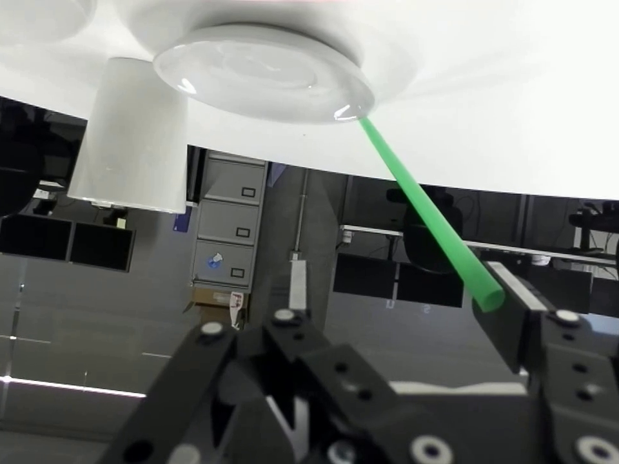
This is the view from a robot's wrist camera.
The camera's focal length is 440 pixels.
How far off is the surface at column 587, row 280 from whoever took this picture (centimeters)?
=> about 375.6 cm
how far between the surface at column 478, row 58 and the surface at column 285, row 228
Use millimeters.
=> about 3168 mm
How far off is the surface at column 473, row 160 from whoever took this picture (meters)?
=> about 0.499 m
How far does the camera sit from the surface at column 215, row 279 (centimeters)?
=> about 326.9 cm
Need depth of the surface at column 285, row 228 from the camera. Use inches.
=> about 133.9 in
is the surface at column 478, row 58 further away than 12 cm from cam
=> yes
